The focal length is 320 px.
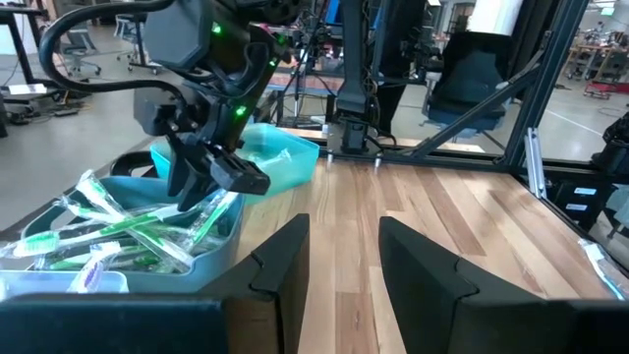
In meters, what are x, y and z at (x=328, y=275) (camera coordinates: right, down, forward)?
(0.015, 0.121, 0.399)

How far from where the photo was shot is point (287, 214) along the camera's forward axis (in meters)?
0.517

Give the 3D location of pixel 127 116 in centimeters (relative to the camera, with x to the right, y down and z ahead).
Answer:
(-219.4, -73.0, 366.2)

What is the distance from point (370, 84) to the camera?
0.644 m

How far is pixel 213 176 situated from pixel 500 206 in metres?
0.529

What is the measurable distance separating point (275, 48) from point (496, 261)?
408mm

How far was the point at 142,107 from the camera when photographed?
28.5 centimetres

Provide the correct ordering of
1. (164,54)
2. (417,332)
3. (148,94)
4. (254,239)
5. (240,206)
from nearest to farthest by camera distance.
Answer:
(417,332) < (164,54) < (148,94) < (240,206) < (254,239)

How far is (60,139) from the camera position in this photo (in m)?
2.945

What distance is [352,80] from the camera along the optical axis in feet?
2.059

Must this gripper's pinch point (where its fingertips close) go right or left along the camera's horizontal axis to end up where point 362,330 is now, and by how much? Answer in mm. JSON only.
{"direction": "right", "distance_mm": 38}

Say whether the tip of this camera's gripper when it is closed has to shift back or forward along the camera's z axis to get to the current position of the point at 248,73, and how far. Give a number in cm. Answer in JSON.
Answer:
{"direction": "forward", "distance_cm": 19.1}

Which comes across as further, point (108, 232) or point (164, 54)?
point (108, 232)

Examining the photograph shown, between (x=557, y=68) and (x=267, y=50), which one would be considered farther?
(x=557, y=68)

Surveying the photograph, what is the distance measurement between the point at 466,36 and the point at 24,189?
3481 mm

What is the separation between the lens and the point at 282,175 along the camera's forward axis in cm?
57.7

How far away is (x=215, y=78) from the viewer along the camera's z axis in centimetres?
28.4

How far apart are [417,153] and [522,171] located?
23.8 cm

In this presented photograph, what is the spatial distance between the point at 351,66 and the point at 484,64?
2.432 meters

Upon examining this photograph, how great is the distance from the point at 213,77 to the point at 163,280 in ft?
0.675

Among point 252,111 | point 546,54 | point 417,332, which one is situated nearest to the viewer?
point 417,332

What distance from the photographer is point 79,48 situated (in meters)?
5.002

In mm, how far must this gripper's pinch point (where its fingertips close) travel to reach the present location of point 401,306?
31

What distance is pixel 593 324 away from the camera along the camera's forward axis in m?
0.035

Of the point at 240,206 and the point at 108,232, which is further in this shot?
the point at 240,206

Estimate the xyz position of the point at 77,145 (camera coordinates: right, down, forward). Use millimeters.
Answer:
(-2176, -313, 2862)

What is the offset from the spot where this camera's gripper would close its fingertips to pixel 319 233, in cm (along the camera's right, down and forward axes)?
(-0.5, 6.2, 36.7)
